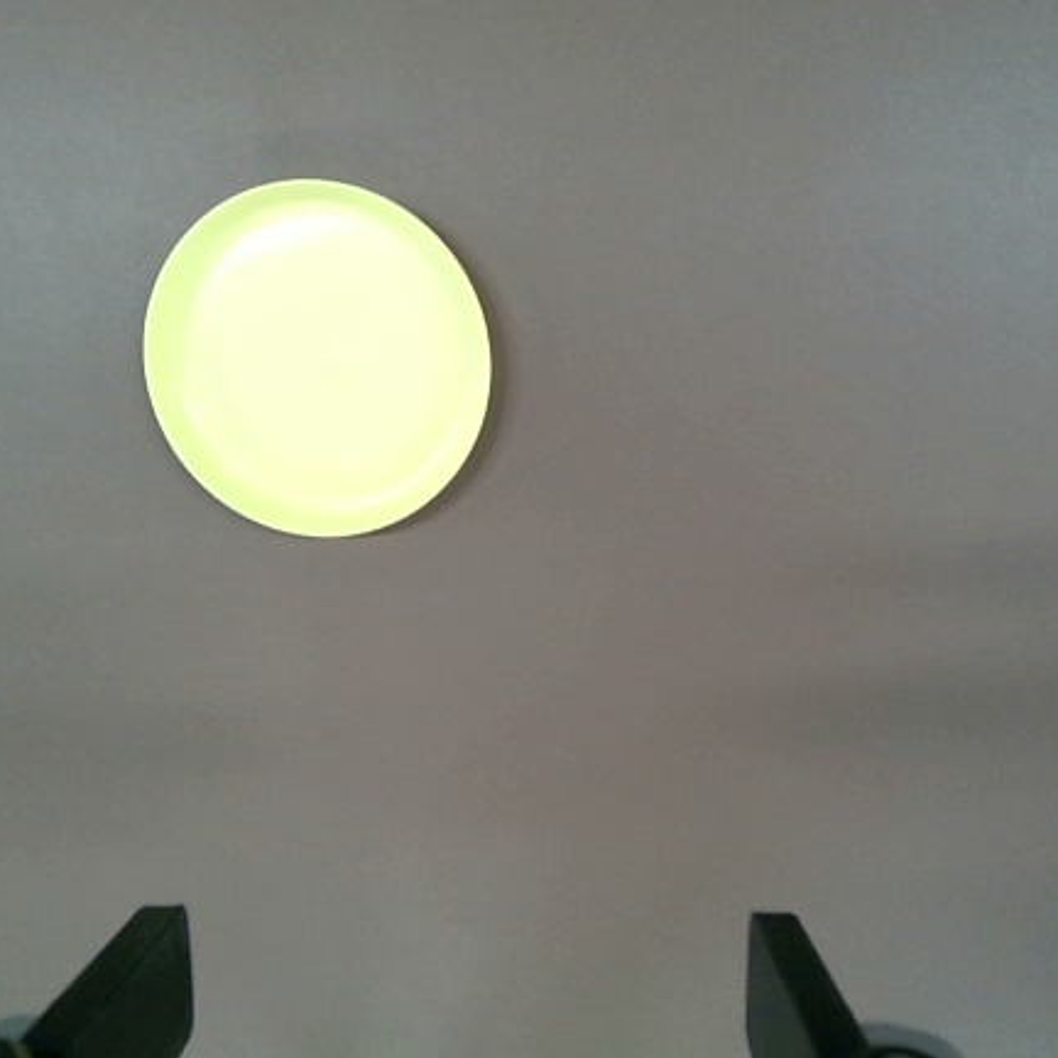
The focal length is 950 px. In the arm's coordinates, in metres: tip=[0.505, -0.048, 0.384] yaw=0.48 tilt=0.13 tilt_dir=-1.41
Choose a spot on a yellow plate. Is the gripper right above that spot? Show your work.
Yellow plate: pixel (317, 329)
Spot straight below the gripper: (543, 535)
Error right in the image ≈ -0.120 m
Error up in the image ≈ 0.114 m
Image right, in the arm's axes = (cos(yaw), sin(yaw)) = (cos(0.48), sin(0.48)) = (0.887, 0.462)
Image up, in the arm's axes = (-sin(yaw), cos(yaw)) = (-0.462, 0.887)
Move = error right * image right + error up * image up = -0.120 * (0.887, 0.462) + 0.114 * (-0.462, 0.887) = (-0.159, 0.046) m
Target = tip + move = (0.505, -0.048) + (-0.159, 0.046) = (0.346, -0.002) m
Length of the move = sqrt((-0.159)^2 + 0.046^2) = 0.166 m
Lined up (within 0.02 m)? 0.166 >= 0.02, so no
